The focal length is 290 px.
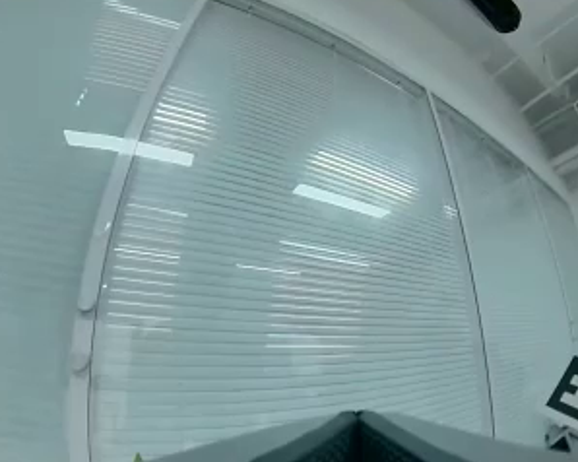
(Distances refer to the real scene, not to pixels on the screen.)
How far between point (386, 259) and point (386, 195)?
0.235 meters

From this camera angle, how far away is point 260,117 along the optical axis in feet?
2.766

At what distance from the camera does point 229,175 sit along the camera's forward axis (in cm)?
72.4

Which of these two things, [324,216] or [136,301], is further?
[324,216]

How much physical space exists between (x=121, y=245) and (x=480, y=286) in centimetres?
111.4

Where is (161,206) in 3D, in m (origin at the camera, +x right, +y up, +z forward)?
(-0.272, 0.054, 0.626)

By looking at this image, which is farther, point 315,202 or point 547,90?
point 547,90

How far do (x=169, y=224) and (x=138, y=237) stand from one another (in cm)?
6.9

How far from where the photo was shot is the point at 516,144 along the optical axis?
1.766m

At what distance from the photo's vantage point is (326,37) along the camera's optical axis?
3.829 ft

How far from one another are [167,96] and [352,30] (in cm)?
102.8

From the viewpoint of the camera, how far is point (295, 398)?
1.819 feet

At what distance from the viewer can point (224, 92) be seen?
0.830 meters

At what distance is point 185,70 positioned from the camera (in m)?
0.806

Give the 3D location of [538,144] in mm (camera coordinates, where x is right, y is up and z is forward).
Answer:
(2347, 926, 2170)

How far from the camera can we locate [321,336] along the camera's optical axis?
63.5cm

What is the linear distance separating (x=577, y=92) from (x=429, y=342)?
3.337 m

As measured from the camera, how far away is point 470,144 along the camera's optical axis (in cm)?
137.6

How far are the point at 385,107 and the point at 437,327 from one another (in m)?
0.900

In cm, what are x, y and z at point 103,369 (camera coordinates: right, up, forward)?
(-33.4, -23.0, 45.5)

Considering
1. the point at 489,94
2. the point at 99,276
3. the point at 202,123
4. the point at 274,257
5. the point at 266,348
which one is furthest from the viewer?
the point at 489,94

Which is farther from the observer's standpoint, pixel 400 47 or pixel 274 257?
pixel 400 47

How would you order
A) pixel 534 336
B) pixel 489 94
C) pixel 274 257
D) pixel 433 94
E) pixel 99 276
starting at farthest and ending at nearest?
pixel 489 94 > pixel 433 94 > pixel 534 336 > pixel 274 257 > pixel 99 276
